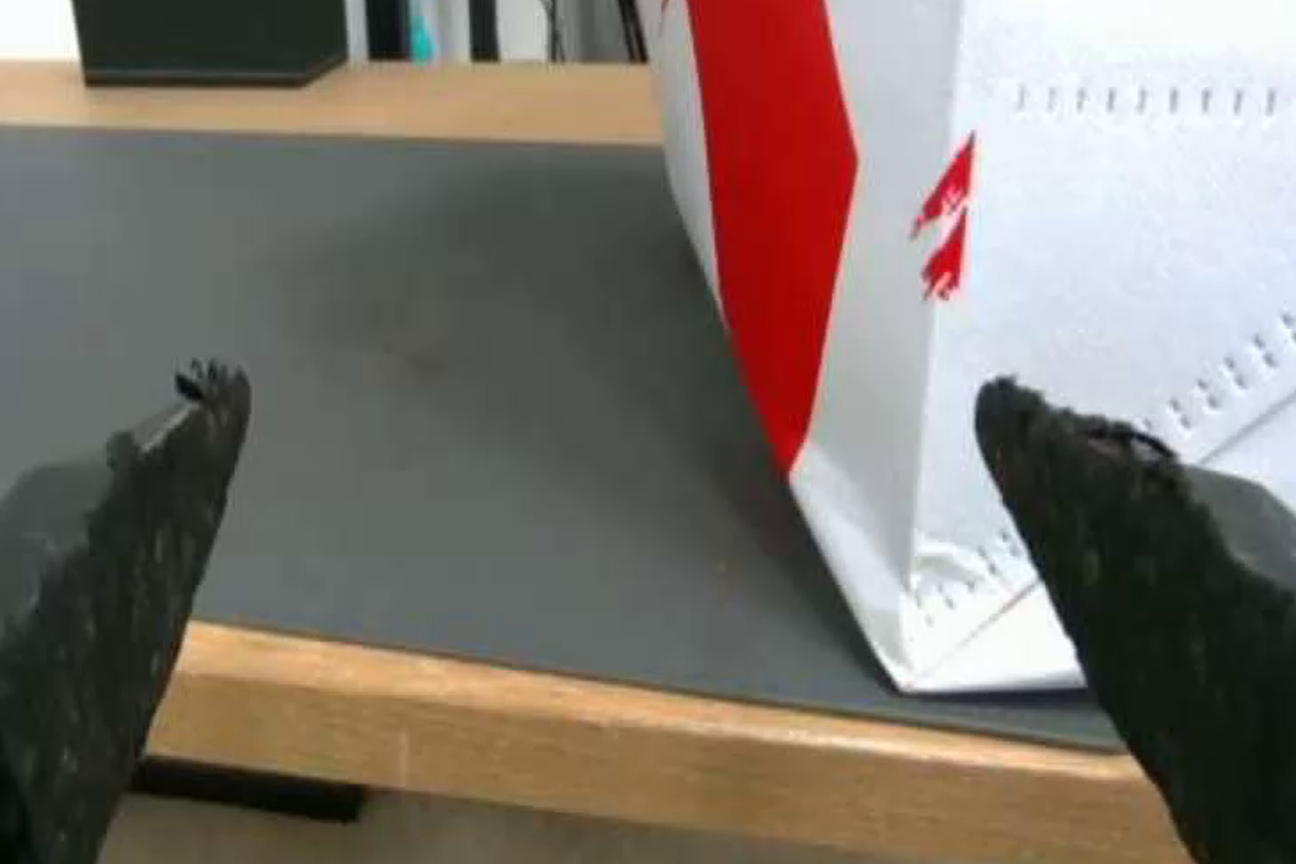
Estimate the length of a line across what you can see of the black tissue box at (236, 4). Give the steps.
Actual span ≈ 22.6 cm
Edge pixels: (73, 8), (343, 2)
Apparent span = √((343 - 73)² + (8 - 2)²) = 270 px
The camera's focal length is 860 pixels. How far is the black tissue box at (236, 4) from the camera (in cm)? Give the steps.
Depth = focal length × actual span / apparent span = 860 × 22.6 / 270 = 72.0 cm
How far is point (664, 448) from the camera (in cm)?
28.2
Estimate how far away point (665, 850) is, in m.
1.084
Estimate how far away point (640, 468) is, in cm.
27.3
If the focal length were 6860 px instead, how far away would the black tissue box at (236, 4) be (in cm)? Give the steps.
Depth = focal length × actual span / apparent span = 6860 × 22.6 / 270 = 574.2 cm
